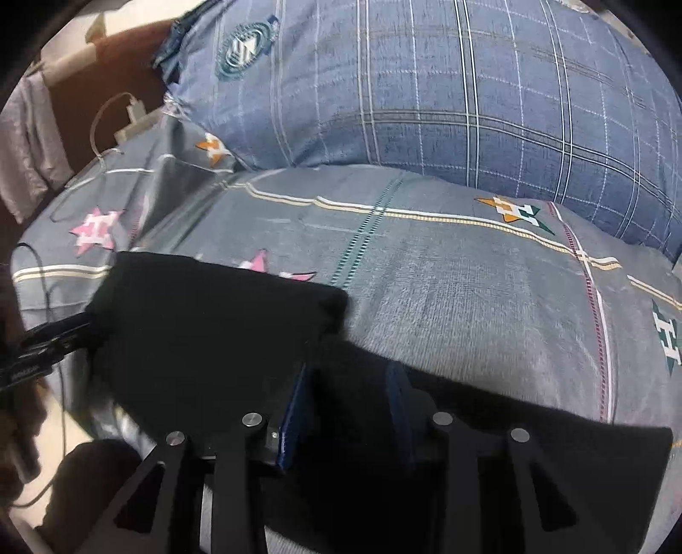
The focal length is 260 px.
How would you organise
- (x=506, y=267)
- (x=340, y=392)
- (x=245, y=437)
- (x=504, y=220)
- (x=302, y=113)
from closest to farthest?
(x=245, y=437) < (x=340, y=392) < (x=506, y=267) < (x=504, y=220) < (x=302, y=113)

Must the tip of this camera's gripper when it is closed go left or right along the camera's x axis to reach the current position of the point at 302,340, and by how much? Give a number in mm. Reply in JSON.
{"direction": "left", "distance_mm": 24}

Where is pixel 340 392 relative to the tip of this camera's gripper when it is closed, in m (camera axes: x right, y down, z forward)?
(-0.002, 0.011, 0.001)

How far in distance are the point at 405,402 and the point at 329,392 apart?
54 millimetres

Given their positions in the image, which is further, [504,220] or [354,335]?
[504,220]

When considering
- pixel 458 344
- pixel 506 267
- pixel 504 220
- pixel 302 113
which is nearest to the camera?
pixel 458 344

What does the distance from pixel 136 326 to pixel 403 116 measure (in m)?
0.416

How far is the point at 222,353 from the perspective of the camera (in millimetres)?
151

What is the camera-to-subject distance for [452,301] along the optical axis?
18.0cm

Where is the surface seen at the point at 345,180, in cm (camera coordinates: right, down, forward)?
(0.4, -16.3, 32.7)

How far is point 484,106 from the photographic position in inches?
9.99

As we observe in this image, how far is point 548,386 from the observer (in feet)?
0.419

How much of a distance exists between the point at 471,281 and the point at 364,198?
157 mm

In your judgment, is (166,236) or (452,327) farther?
(166,236)

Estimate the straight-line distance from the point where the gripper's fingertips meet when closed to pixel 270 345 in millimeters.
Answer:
50

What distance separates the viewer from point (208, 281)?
0.189m

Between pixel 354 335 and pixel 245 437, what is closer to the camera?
pixel 245 437

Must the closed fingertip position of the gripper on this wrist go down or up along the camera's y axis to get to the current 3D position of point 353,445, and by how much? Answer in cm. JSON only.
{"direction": "down", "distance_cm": 3.3}

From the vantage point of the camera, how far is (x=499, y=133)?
0.880 feet

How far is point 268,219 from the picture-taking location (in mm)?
275

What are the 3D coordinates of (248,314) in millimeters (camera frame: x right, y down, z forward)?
(-62, 9, 166)

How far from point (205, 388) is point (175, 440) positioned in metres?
0.082

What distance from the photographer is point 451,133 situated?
299mm

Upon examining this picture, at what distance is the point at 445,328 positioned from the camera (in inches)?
6.58

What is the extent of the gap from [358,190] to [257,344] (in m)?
0.230

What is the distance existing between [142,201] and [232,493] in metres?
0.436

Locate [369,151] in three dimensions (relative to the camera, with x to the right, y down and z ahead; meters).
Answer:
(0.042, -0.235, 0.363)
